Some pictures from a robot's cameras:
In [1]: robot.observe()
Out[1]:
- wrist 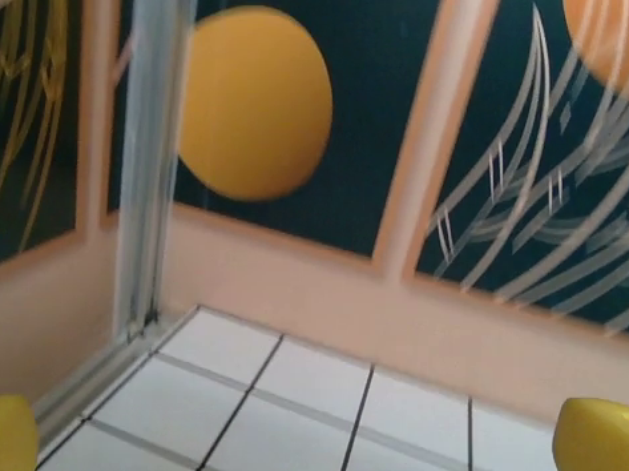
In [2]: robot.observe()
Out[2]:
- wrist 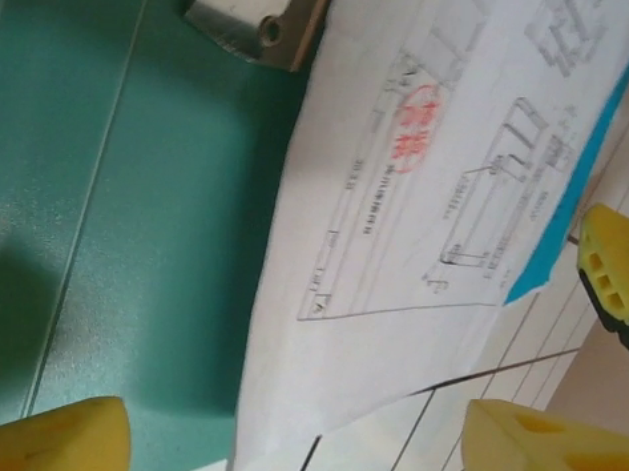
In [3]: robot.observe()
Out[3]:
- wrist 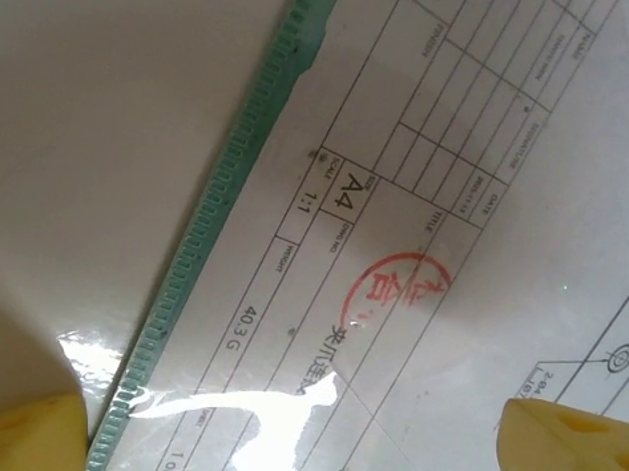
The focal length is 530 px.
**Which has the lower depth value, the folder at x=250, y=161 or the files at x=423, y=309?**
Closer: the folder

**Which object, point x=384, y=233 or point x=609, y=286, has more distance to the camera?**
Probably point x=609, y=286.

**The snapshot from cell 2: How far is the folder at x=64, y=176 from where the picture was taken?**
I'd estimate 0.083 meters.

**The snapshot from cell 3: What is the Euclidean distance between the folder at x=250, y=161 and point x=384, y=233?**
Just about 0.030 meters.

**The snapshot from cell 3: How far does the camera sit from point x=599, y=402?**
Approximately 0.142 meters.

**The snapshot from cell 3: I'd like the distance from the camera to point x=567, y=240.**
Roughly 0.116 meters.

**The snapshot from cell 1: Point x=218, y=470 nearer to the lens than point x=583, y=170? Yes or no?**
Yes.

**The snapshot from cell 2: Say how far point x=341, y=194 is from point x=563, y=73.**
Just about 0.128 meters.

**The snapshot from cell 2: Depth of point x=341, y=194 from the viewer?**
That's 0.132 meters.

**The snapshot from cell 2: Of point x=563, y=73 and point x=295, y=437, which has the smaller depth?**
It looks like point x=295, y=437 is nearer.

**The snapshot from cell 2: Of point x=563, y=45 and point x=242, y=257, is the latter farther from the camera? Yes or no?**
No.

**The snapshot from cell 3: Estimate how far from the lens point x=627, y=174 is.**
Roughly 0.115 meters.

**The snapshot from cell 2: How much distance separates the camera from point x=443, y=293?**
Point x=443, y=293 sits about 0.213 meters away.

